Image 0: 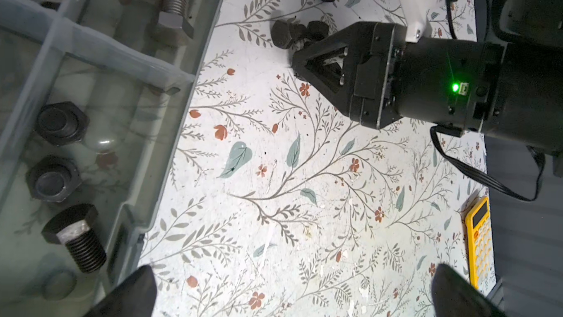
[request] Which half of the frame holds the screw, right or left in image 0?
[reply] left
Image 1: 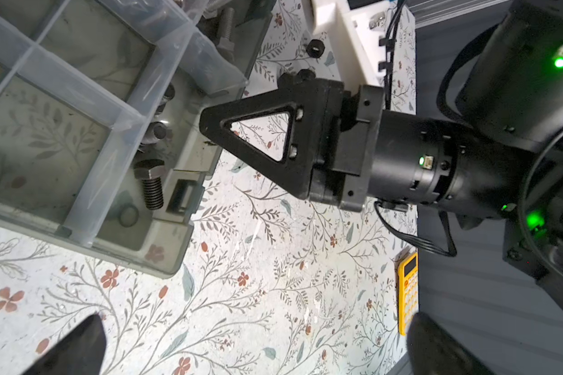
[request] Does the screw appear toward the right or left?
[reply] left
